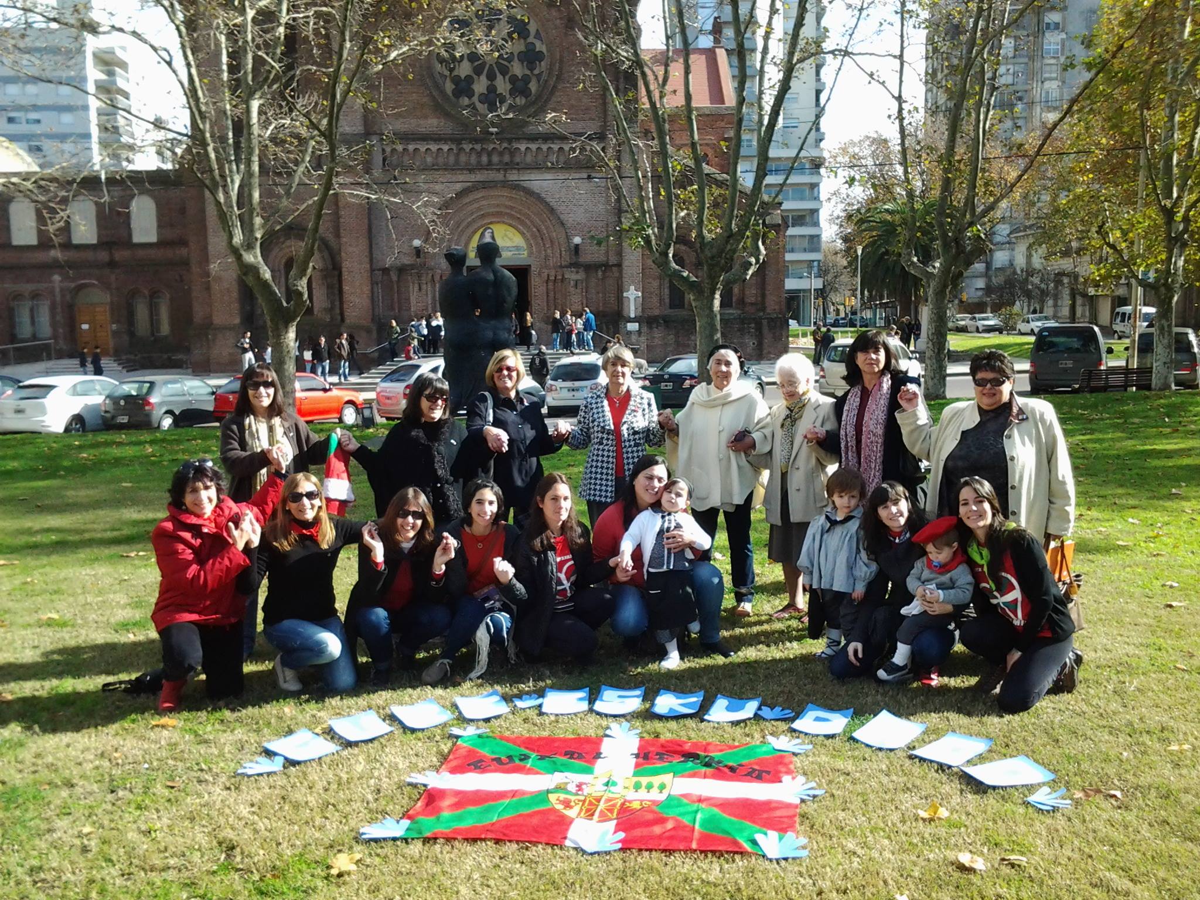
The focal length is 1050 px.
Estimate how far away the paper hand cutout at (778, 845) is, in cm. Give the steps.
Endpoints: (756, 842), (807, 842)
Physical size ≈ 19.6 cm
Apparent size = 807 - 756 = 51 px
Depth = focal length * physical size / apparent size = 1050 * 19.6 / 51 = 403.5 cm
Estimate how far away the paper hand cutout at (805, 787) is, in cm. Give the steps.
Endpoints: (784, 776), (812, 800)
Physical size ≈ 15.7 cm
Apparent size = sqrt((812 - 784)^2 + (800 - 776)^2) = 37 px
Depth = focal length * physical size / apparent size = 1050 * 15.7 / 37 = 445.5 cm
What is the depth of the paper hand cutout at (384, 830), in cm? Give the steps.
Endpoints: (359, 829), (407, 826)
Physical size ≈ 19.2 cm
Apparent size = sqrt((407 - 359)^2 + (829 - 826)^2) = 48 px
Depth = focal length * physical size / apparent size = 1050 * 19.2 / 48 = 420.0 cm
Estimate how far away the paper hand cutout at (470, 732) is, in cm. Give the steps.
Endpoints: (448, 733), (488, 729)
Physical size ≈ 19.7 cm
Apparent size = sqrt((488 - 448)^2 + (733 - 729)^2) = 40 px
Depth = focal length * physical size / apparent size = 1050 * 19.7 / 40 = 517.1 cm
